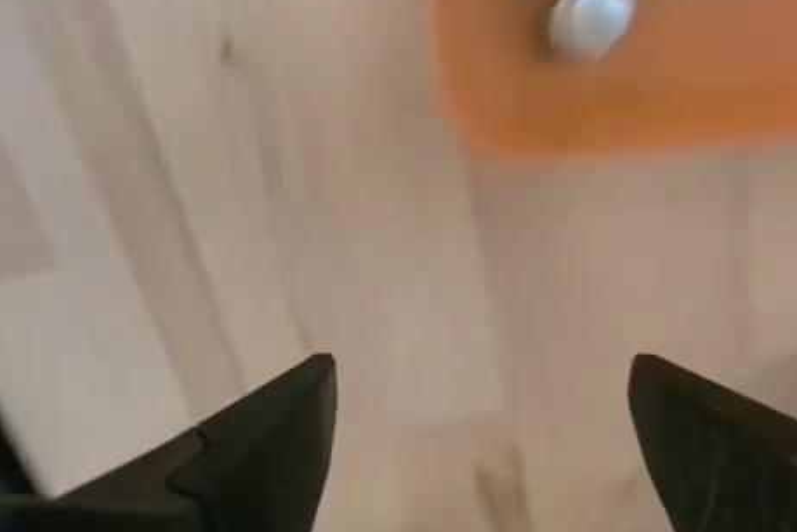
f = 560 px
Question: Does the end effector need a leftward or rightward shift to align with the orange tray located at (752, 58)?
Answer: right

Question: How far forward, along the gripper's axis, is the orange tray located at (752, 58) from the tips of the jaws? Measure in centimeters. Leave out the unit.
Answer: 9.6

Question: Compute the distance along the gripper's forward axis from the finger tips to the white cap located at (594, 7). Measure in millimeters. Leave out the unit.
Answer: 55

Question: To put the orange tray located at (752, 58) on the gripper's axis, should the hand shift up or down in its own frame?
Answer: up

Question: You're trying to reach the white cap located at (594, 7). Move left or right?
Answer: right

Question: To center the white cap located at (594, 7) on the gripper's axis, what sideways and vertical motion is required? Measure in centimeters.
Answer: right 2.6, up 7.3

